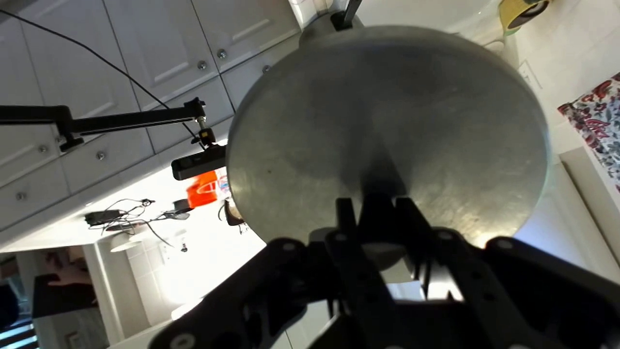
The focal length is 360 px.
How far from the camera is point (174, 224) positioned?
1.91 metres

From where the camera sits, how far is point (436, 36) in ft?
0.42

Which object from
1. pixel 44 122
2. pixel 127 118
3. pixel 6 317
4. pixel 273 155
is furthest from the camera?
pixel 6 317

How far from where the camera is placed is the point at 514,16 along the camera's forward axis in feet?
3.41

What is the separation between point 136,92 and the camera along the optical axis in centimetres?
118.9

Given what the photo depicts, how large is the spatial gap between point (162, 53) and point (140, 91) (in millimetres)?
150

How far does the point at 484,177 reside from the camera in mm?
157

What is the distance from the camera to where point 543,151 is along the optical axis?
0.15m

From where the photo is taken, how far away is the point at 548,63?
116.3 cm

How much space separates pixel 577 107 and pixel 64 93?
1612mm

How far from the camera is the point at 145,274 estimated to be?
189.9 cm

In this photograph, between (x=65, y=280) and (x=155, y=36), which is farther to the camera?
(x=65, y=280)

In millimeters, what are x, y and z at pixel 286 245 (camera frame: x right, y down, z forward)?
(-9, 23, 118)

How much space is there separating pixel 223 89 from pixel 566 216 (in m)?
1.41

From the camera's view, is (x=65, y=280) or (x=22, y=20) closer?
(x=22, y=20)

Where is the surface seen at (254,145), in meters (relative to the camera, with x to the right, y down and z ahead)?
(-0.026, -0.014, 0.157)

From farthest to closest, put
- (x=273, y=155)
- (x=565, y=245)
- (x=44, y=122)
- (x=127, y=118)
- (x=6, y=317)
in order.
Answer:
(x=6, y=317), (x=565, y=245), (x=127, y=118), (x=44, y=122), (x=273, y=155)

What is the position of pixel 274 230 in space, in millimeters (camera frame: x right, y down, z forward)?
(-20, 28, 186)

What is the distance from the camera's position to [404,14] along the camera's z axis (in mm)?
957

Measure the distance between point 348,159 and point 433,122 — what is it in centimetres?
3.8

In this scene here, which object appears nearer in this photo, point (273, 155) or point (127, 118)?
point (273, 155)

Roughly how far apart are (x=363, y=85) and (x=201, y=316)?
97 millimetres

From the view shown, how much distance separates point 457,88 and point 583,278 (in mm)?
74
